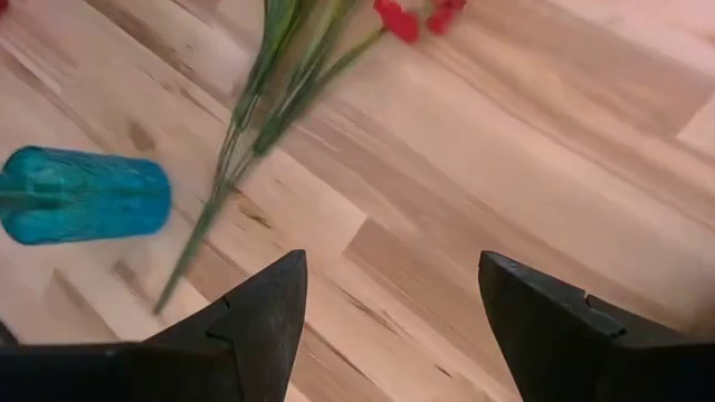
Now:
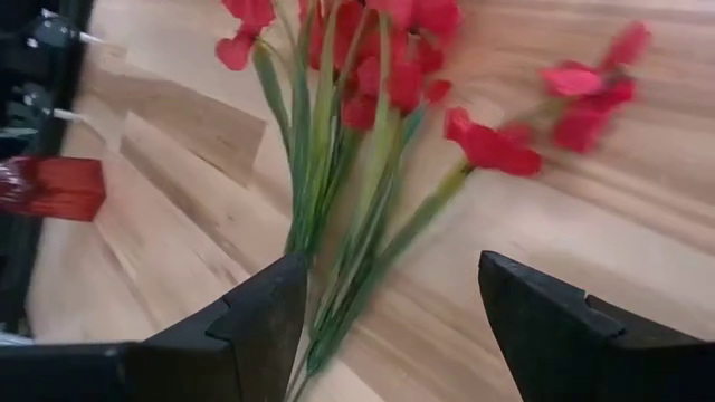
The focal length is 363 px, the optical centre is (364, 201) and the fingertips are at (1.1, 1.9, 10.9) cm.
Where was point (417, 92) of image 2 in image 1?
out of view
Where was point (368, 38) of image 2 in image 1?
out of view
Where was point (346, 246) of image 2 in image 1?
[296, 71]
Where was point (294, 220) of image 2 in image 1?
[256, 56]
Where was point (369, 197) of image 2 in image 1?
[318, 39]
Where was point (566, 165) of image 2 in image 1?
[430, 40]
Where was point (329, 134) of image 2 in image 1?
out of view
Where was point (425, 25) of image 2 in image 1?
out of view
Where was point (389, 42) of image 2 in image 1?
out of view
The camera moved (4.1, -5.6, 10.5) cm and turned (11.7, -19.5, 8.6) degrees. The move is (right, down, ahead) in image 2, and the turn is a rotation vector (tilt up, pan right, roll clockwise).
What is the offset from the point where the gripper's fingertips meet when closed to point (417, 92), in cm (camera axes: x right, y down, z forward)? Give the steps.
Same point in image 1: out of view, so can't triangulate
Estimated depth ≈ 14.6 cm
Right of the camera = (x - centre x) · depth / focal length = (417 - 364) · 14.6 / 363 = 2.1 cm
Down from the camera = (y - centre y) · depth / focal length = (92 - 201) · 14.6 / 363 = -4.4 cm
Offset = (right, down, depth) - fingertips = (2.1, -4.4, 14.6) - (1.1, 1.9, 10.9) = (1.0, -6.3, 3.7) cm
Between the fingers? no
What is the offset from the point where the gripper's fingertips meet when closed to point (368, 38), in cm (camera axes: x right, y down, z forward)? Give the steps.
Same point in image 1: out of view, so can't triangulate
Estimated depth ≈ 15.4 cm
Right of the camera = (x - centre x) · depth / focal length = (368 - 364) · 15.4 / 363 = 0.2 cm
Down from the camera = (y - centre y) · depth / focal length = (38 - 201) · 15.4 / 363 = -6.9 cm
Offset = (right, down, depth) - fingertips = (0.2, -6.9, 15.4) - (1.1, 1.9, 10.9) = (-0.9, -8.8, 4.5) cm
Between the fingers? no
